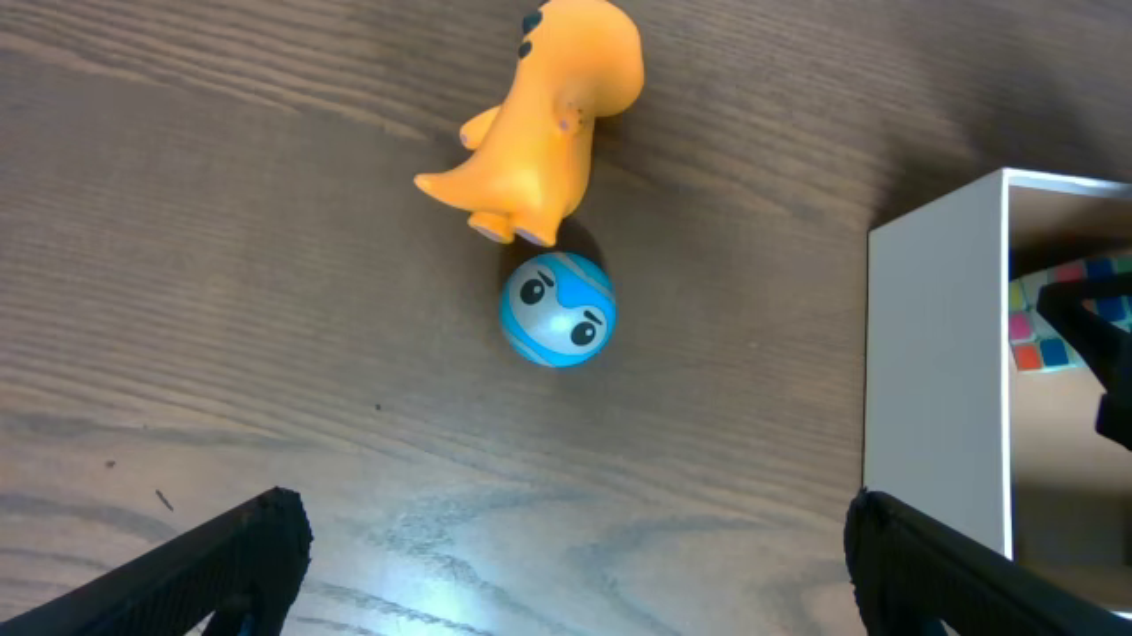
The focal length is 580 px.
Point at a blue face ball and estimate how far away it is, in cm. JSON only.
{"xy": [559, 306], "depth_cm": 26.6}
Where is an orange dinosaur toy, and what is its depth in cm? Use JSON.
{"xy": [520, 182], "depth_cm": 27.6}
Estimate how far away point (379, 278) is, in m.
0.321
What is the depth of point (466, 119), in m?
0.338
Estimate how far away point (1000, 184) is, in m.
0.256
